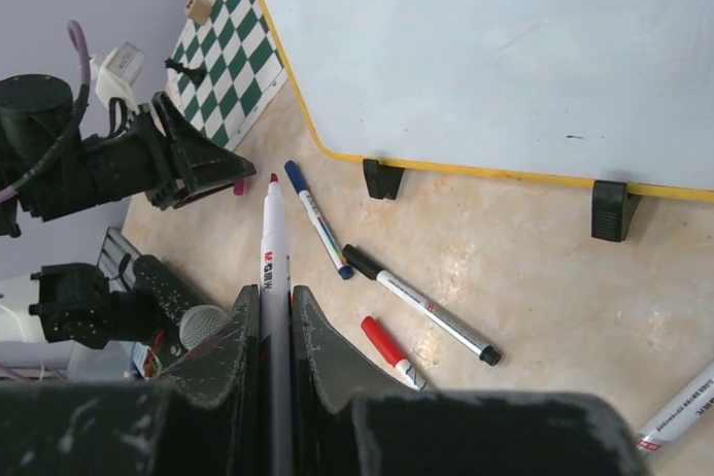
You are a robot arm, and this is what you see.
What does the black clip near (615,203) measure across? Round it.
2 cm, roughly.
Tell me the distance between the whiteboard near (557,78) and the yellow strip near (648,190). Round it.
Just about 7 cm.
